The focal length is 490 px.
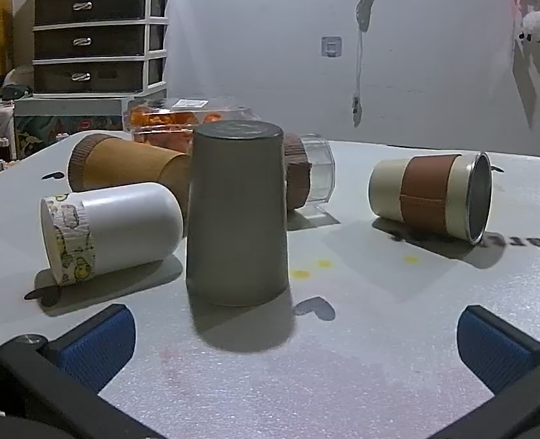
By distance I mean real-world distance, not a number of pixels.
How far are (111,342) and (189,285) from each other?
0.22 meters

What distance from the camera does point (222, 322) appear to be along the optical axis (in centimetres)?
30.9

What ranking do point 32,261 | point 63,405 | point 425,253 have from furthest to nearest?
point 425,253 > point 32,261 > point 63,405

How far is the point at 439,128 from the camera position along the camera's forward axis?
1308 millimetres

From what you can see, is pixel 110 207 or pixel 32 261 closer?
pixel 110 207

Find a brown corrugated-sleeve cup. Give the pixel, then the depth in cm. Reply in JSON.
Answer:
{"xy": [127, 170], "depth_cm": 41.3}

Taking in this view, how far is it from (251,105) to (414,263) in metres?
1.05

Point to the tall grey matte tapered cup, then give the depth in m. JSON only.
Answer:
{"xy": [237, 213], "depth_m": 0.310}

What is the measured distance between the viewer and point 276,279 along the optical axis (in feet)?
1.11

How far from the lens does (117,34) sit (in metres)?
1.11

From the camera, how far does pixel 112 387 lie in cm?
24.5

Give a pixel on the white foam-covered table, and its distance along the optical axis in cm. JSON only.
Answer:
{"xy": [527, 307], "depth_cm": 32.0}

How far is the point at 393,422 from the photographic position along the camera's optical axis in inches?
8.93

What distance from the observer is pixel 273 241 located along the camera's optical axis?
12.87 inches

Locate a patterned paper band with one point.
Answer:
(71, 239)

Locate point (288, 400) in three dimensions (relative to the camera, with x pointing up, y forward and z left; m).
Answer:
(-0.095, 0.243, -0.009)

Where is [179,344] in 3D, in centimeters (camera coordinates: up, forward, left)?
(-7.6, 28.5, 5.5)

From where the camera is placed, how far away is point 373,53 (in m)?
1.26

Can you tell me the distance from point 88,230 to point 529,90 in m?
1.31

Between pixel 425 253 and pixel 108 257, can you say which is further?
pixel 425 253

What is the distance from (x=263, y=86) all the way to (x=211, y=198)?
1.09 meters
